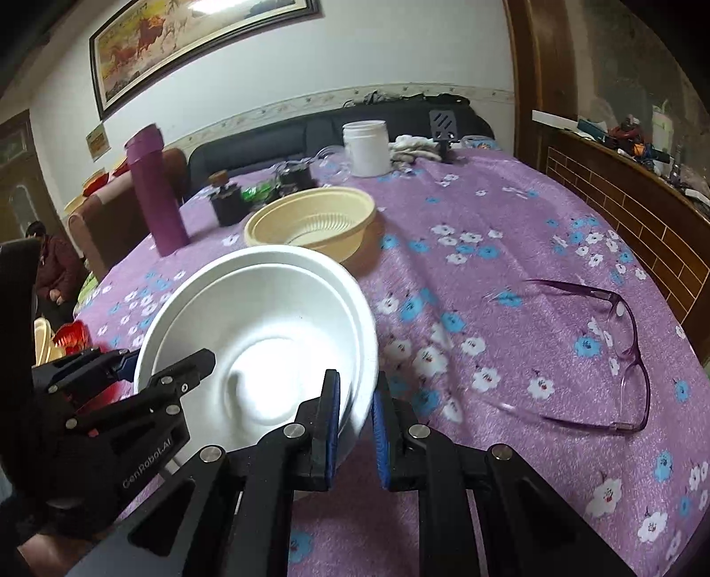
From the camera's viewpoint, is the beige strainer bowl at pixel 312,219 closer in than the white jar at pixel 366,148?
A. Yes
B. No
A. Yes
From the camera's viewpoint, is pixel 339,86 closer in than the purple flask at pixel 155,186?
A. Yes
B. No
B. No
From the camera's viewpoint, is pixel 364,84 closer in than pixel 388,380?
A. Yes
B. No
B. No
From the camera's viewpoint, is pixel 490,331 closer in than pixel 181,163?
A. Yes
B. No
A. Yes
From the camera's viewpoint, is pixel 291,185 closer in than pixel 254,280?
A. Yes
B. No
B. No
